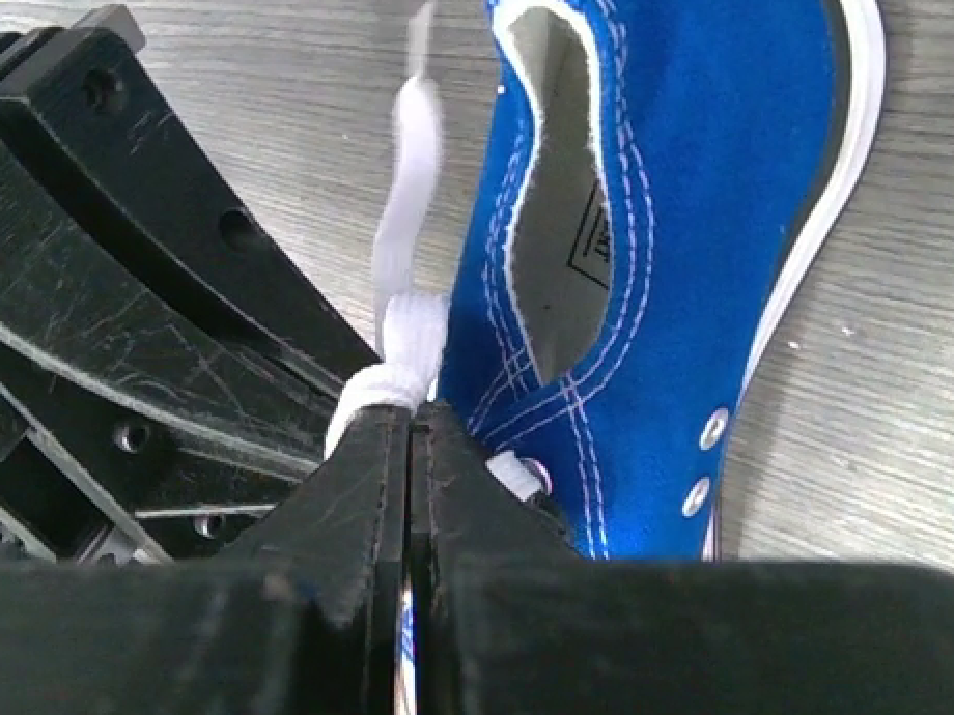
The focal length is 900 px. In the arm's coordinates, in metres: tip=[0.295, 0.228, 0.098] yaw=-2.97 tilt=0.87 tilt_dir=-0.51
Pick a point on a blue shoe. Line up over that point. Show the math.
Blue shoe: pixel (685, 17)
Spot straight below the gripper: (469, 378)
Offset right in the image: about 0.030 m
Offset up in the image: about 0.062 m
Image right, in the arm's axes = (cos(yaw), sin(yaw)) = (cos(-2.97), sin(-2.97)) = (-0.985, -0.171)
Image up, in the arm's axes = (-sin(yaw), cos(yaw)) = (0.171, -0.985)
Move = offset right * image right + offset up * image up = 0.030 * (-0.985, -0.171) + 0.062 * (0.171, -0.985) = (-0.019, -0.066) m
Target = tip + move = (0.295, 0.228) + (-0.019, -0.066) = (0.276, 0.162) m
Distance to move = sqrt((-0.019)^2 + (-0.066)^2) = 0.069 m
Lined up before moving (within 0.02 m)? 0.069 >= 0.02, so no
